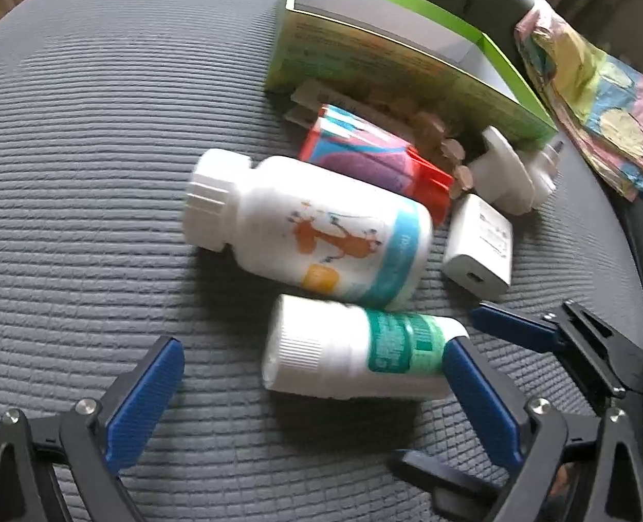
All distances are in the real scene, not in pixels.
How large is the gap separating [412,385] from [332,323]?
40 millimetres

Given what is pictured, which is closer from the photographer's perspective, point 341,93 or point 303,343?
point 303,343

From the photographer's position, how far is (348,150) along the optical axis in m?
0.132

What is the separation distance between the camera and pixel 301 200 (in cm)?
10.9

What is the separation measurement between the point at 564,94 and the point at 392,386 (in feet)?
2.819

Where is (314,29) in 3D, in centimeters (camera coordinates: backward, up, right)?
(-15.6, 14.3, -0.4)

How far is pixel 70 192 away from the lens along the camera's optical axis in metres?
0.121

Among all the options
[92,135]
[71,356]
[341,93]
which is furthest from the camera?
[341,93]

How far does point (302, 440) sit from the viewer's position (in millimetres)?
116

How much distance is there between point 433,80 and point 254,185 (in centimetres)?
17.1

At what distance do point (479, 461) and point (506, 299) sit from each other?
4.38 inches

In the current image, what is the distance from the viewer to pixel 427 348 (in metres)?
0.111

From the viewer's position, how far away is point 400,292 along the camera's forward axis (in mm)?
120

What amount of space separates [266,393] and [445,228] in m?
0.156

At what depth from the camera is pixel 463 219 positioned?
0.184 meters

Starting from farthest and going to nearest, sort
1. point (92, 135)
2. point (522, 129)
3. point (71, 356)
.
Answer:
1. point (522, 129)
2. point (92, 135)
3. point (71, 356)

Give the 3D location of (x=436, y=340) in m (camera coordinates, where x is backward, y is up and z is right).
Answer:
(-0.113, -0.031, 0.044)

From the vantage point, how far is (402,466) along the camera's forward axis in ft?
0.291

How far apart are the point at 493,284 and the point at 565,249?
18.5 centimetres

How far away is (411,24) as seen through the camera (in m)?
0.309

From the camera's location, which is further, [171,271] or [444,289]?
[444,289]

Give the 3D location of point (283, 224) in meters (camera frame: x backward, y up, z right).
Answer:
(-0.108, 0.013, -0.013)
